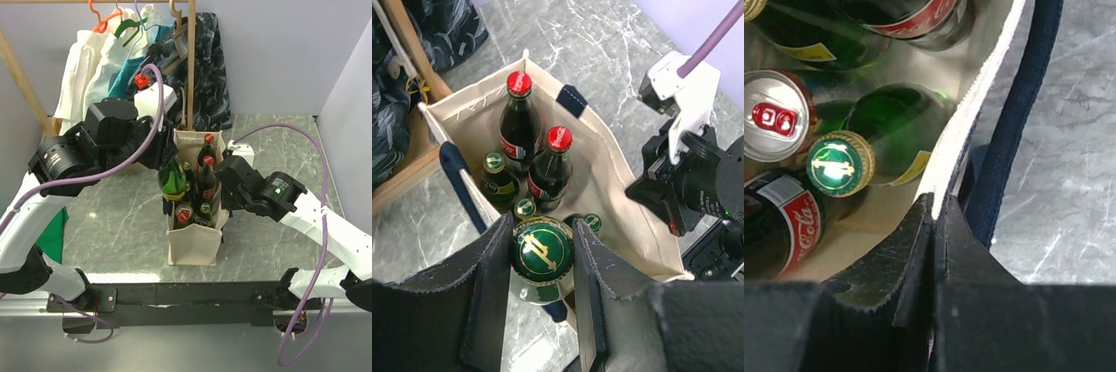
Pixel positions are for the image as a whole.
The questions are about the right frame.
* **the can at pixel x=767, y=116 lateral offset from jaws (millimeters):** left: 98
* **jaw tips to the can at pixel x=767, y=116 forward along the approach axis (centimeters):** 9.0
